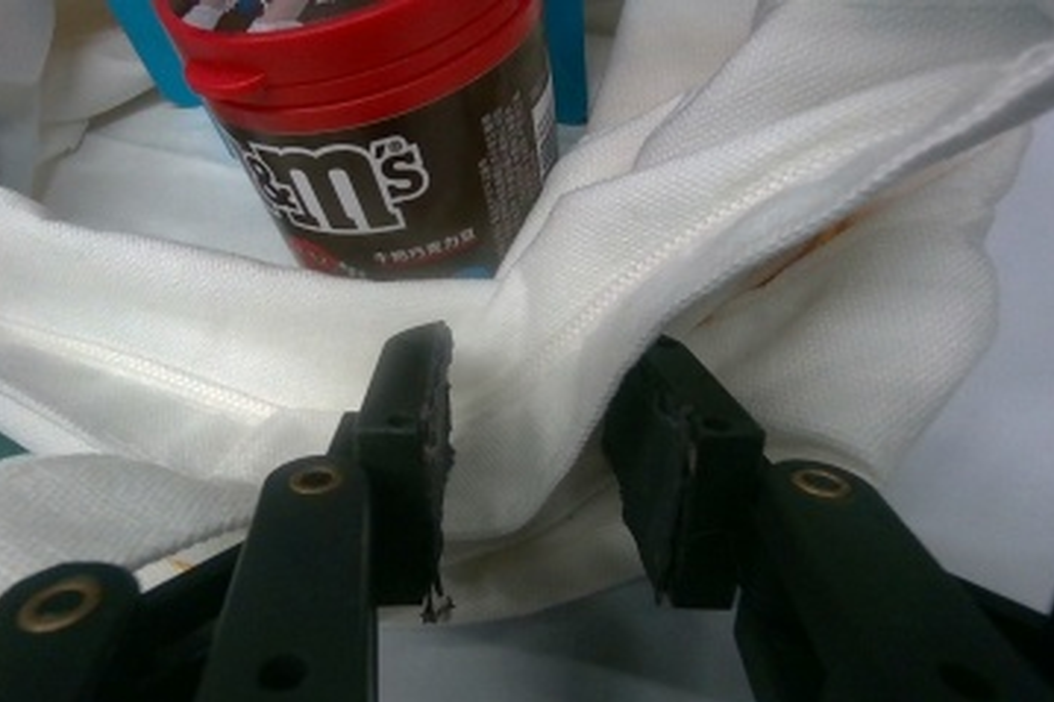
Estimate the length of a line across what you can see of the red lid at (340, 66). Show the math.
Actual size ≈ 4.6 cm
Endpoints: (186, 66), (491, 66)
Size in pixels = 491 - 186 = 305 px
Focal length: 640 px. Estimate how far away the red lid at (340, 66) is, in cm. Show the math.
Depth = focal length × actual size / size in pixels = 640 × 4.6 / 305 = 9.7 cm
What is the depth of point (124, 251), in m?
0.124
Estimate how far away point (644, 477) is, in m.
0.080
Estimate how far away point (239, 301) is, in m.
0.121
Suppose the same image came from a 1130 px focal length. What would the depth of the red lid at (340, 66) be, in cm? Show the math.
Depth = focal length × actual size / size in pixels = 1130 × 4.6 / 305 = 17.0 cm
